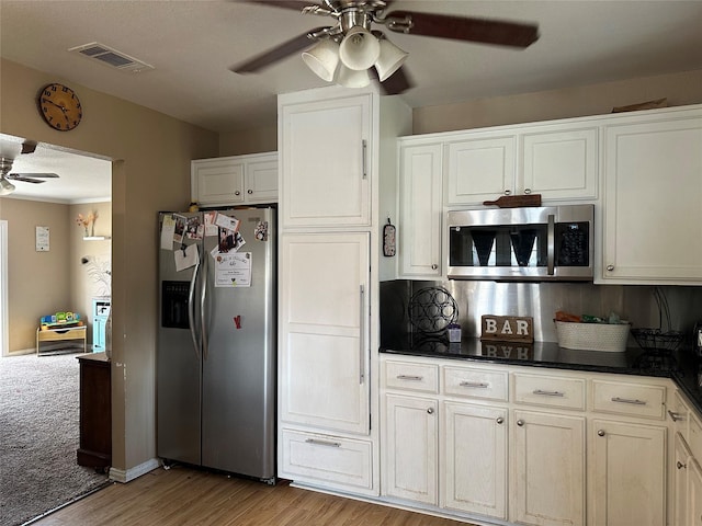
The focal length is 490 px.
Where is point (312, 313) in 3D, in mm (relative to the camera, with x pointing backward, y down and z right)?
(-2855, 299, -228)

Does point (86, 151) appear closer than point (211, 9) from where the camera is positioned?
No

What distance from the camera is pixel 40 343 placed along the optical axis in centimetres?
707

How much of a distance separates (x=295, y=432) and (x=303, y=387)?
0.28 metres

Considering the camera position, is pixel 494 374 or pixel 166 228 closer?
pixel 494 374

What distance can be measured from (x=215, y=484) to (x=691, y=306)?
2.93 metres

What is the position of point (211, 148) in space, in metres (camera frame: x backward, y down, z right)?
(-3.80, -0.89, -1.09)

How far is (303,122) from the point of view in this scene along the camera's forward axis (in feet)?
9.46

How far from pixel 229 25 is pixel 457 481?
245 cm

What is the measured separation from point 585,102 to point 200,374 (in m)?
2.86

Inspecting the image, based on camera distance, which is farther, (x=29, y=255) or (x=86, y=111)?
(x=29, y=255)

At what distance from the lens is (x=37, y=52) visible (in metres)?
2.32

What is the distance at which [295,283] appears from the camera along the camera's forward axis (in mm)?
2895

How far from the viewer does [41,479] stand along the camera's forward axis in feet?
10.0

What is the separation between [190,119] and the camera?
350cm

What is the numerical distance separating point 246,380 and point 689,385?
225 cm

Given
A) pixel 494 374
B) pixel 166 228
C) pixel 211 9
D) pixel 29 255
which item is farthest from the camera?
pixel 29 255

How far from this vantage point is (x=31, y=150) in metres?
3.82

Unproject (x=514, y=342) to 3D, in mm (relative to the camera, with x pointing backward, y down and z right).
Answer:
(-2877, 469, 968)

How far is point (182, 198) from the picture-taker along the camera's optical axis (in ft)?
11.5

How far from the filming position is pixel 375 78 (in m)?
2.61

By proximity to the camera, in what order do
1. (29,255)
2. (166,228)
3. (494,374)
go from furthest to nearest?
1. (29,255)
2. (166,228)
3. (494,374)

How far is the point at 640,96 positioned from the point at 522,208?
3.12 feet
